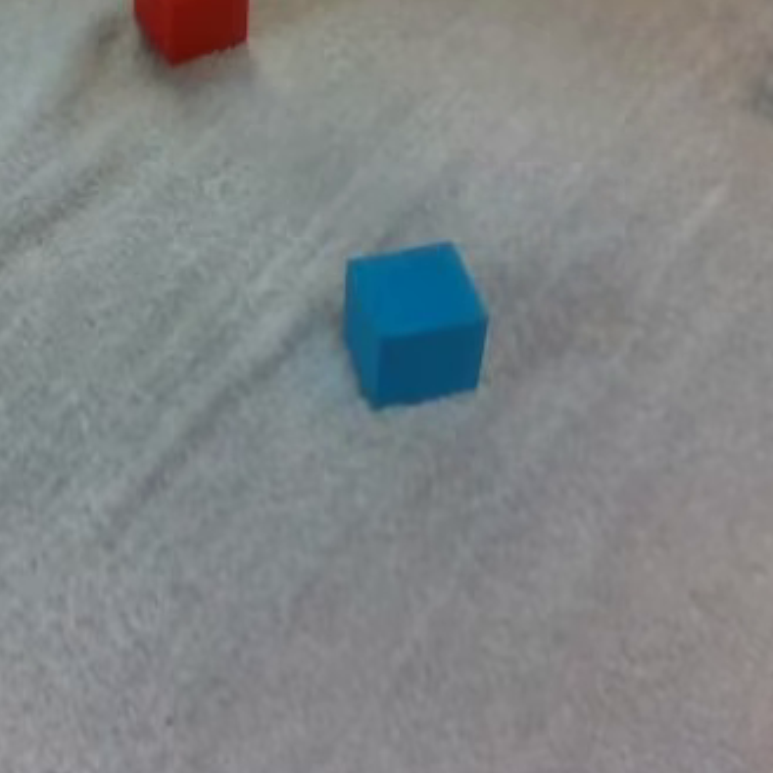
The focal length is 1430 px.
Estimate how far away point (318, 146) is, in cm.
60.1
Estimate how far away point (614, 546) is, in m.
0.472
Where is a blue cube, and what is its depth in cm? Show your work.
Position in the image: (417, 316)
Opposite edges: (403, 252), (428, 398)
Apparent size = √((428 − 403)² + (398 − 252)²) = 148 px
Actual size ≈ 5.3 cm
Distance from the camera = focal length × actual size / apparent size = 1430 × 5.3 / 148 = 51.2 cm
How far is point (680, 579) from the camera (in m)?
0.463
